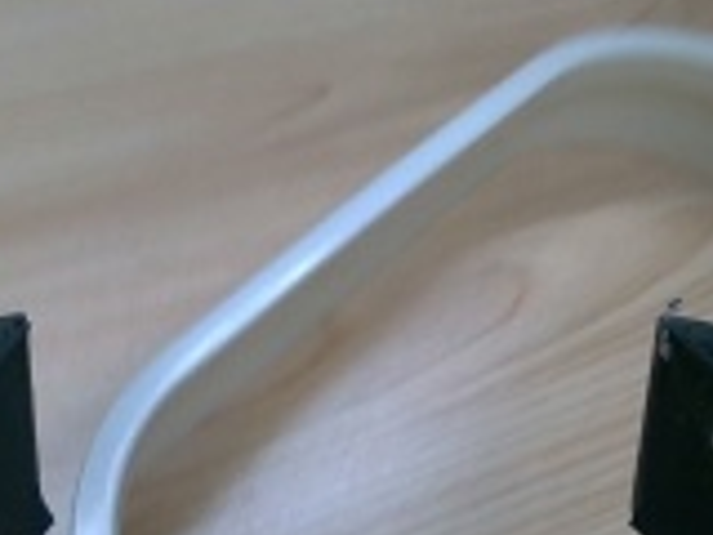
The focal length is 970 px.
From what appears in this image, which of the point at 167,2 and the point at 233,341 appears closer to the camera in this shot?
the point at 233,341

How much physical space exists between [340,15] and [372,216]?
7.1 cm

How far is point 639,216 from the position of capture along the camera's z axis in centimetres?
22.1

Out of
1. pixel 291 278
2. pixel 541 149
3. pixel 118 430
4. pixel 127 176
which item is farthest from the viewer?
pixel 541 149

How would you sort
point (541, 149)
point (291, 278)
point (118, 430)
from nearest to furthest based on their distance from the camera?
point (118, 430) → point (291, 278) → point (541, 149)

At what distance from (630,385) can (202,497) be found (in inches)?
3.39

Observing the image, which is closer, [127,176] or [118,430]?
[118,430]

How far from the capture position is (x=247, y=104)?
0.735ft

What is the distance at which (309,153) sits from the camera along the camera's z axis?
21.8 cm

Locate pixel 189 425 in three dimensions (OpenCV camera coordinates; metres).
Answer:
(-0.031, 0.029, 0.173)

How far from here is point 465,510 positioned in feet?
0.564

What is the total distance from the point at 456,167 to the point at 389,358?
0.049 meters

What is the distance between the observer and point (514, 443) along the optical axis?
0.182 meters

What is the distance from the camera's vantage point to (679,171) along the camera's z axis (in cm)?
23.0

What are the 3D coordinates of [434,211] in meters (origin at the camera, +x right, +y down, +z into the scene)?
(0.016, -0.012, 0.211)

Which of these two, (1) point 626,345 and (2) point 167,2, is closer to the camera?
(1) point 626,345

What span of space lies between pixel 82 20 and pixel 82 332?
90mm

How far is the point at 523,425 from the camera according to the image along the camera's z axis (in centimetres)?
18.4

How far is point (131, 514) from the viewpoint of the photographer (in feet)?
0.530

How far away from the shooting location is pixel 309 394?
18.1 centimetres

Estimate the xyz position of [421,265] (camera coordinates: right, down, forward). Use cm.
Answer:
(1.3, 0.0, 20.4)

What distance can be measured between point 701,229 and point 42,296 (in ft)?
0.464

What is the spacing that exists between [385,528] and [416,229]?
2.66 inches
